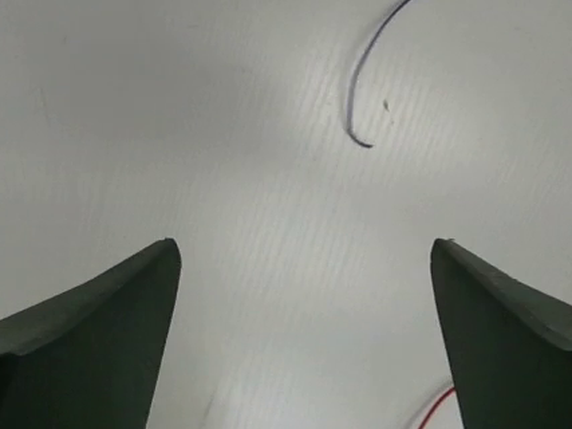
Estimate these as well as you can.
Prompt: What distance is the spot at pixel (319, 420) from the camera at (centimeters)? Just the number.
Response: 37.1

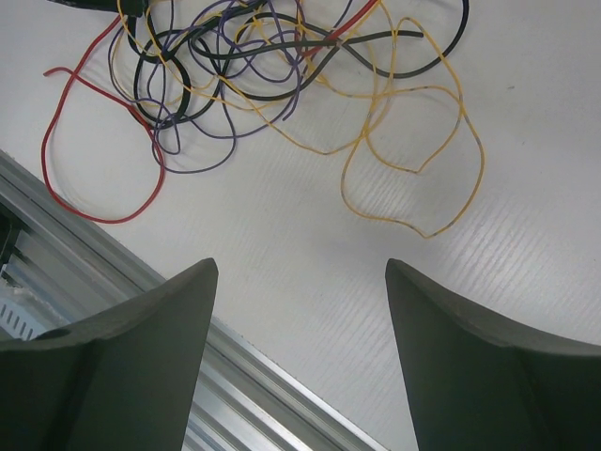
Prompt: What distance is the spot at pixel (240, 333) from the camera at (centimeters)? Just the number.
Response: 30.3

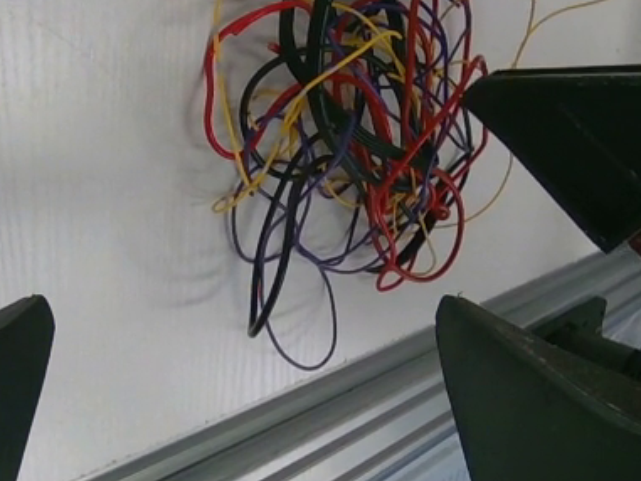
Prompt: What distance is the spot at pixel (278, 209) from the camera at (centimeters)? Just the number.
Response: 30.7

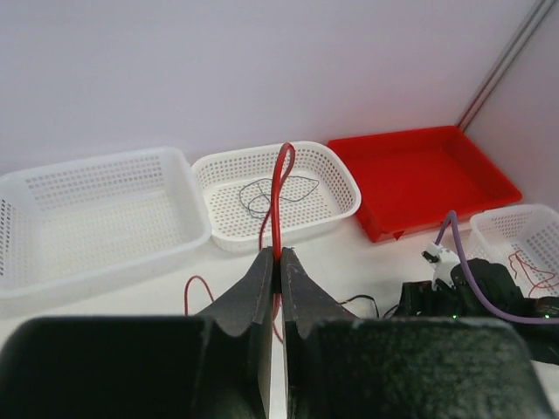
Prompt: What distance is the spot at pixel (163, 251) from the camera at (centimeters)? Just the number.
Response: 57.9

